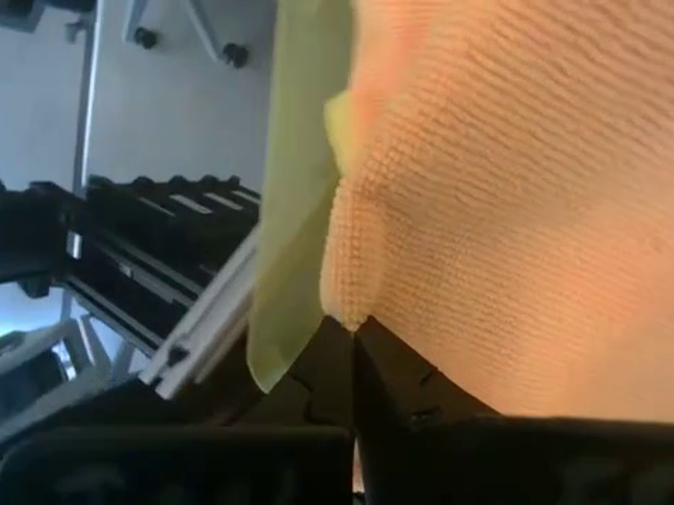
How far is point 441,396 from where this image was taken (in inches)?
2.67

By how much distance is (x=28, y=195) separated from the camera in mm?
356

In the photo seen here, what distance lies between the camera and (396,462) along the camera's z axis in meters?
0.068

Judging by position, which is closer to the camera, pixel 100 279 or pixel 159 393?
pixel 159 393

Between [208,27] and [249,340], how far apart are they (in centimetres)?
122.1

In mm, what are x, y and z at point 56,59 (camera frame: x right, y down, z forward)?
(-1033, -713, 1588)

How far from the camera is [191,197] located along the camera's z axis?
41.0 cm

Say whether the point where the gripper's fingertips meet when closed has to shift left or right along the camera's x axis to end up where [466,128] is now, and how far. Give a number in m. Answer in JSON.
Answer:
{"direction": "right", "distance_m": 0.034}

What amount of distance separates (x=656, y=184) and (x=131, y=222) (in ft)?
1.035

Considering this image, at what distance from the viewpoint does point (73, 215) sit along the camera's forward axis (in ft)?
1.157

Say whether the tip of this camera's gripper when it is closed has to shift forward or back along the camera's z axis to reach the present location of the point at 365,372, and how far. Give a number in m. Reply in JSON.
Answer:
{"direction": "back", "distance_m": 0.027}

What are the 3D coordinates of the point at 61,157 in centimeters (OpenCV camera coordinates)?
(-107.6, -37.0, 168.2)

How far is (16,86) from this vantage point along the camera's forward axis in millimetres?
1742

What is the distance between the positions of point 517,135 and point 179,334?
0.161m

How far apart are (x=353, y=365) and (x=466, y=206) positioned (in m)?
0.071

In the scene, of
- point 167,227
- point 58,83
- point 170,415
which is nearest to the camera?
point 170,415

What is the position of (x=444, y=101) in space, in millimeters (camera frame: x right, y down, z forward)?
(28, -39, 122)

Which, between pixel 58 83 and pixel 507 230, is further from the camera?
pixel 58 83

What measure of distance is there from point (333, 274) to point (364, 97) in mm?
50

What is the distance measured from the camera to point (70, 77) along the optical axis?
5.151ft

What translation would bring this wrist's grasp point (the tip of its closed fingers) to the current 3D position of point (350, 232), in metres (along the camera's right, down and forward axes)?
(0.003, -0.024, 0.007)

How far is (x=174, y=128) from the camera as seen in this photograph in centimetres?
138.4

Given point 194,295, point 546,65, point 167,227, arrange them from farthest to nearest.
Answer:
1. point 167,227
2. point 194,295
3. point 546,65

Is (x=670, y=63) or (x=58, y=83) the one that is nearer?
(x=670, y=63)

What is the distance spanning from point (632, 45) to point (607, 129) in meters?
0.022

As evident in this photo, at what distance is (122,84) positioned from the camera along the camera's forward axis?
4.770 feet

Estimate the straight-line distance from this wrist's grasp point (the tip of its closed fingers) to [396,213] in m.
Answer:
0.041
